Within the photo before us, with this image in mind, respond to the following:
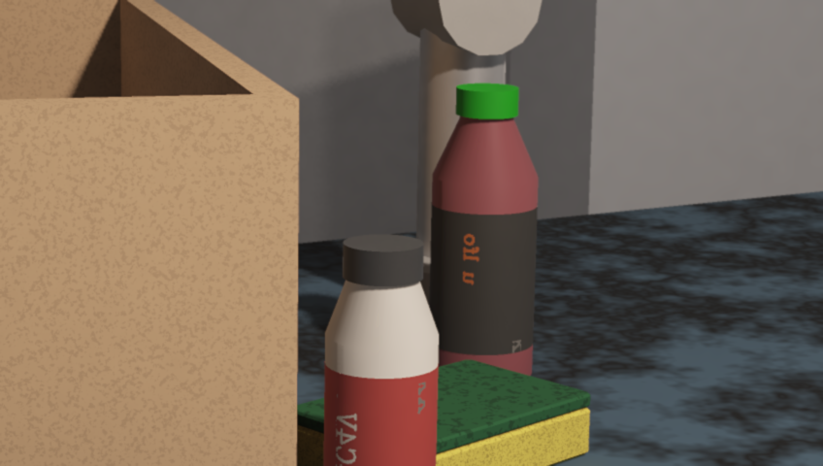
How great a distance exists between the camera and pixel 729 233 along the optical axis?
131.0 cm

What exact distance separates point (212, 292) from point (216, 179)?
0.041 m

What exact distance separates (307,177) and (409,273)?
3.236 metres

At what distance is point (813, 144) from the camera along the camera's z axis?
2.445m

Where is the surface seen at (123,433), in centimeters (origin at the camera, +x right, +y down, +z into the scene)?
(-10.3, 7.2, 71.2)

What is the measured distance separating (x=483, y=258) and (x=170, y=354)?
0.263m

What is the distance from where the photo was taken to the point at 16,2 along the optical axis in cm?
105.0

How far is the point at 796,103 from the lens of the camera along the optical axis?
95.21 inches

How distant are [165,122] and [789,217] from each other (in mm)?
755

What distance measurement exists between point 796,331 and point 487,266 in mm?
213

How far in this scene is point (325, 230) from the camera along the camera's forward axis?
395.1cm

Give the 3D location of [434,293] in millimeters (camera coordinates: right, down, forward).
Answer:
(11, 29, 962)

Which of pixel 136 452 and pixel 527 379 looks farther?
pixel 527 379

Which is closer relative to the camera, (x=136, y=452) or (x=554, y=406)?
(x=136, y=452)

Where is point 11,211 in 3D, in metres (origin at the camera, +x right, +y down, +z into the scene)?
(-0.138, -0.008, 0.684)

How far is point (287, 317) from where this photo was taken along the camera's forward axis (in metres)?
0.719

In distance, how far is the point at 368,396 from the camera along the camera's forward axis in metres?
0.726

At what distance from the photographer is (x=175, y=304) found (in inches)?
27.84

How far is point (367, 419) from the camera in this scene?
72.8 centimetres

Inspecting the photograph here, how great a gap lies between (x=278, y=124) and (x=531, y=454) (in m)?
0.204

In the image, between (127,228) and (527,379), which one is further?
(527,379)
